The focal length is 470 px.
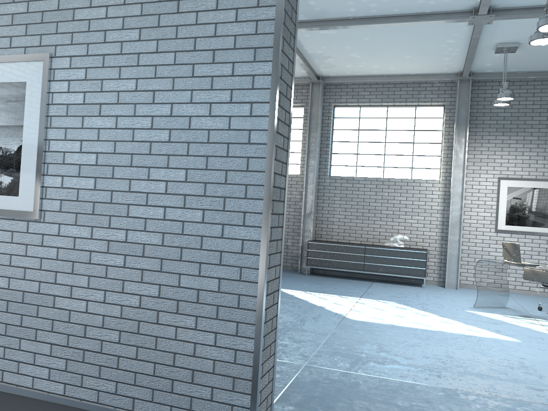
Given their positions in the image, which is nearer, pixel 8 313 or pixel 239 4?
pixel 239 4

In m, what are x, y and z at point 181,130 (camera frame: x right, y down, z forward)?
(-0.51, -0.41, 2.61)

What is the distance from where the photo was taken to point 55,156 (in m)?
2.86

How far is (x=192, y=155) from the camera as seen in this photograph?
2.58 m

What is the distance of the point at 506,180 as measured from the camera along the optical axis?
8725 millimetres

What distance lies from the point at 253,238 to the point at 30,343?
62.5 inches

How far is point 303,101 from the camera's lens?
9964 mm

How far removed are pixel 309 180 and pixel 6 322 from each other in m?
7.23

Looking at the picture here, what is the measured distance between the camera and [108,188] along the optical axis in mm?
2739

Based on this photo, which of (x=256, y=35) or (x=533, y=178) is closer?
(x=256, y=35)

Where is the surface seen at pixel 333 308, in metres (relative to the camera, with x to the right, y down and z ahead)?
(0.79, 1.36, 6.26)

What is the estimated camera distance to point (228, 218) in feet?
8.23

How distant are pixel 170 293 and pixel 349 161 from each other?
767cm

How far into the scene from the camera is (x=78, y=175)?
281 cm

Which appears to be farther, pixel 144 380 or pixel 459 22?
pixel 459 22

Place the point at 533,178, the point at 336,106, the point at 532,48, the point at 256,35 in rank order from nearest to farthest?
the point at 256,35
the point at 532,48
the point at 533,178
the point at 336,106

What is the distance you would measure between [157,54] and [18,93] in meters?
0.98

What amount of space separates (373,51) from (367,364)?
5.63 meters

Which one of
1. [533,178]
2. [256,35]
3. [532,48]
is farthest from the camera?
[533,178]

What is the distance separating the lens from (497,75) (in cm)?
864

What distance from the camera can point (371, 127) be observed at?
972 centimetres

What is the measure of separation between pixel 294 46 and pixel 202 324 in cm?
163

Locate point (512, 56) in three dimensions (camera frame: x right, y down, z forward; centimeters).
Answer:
(392, -244, 779)
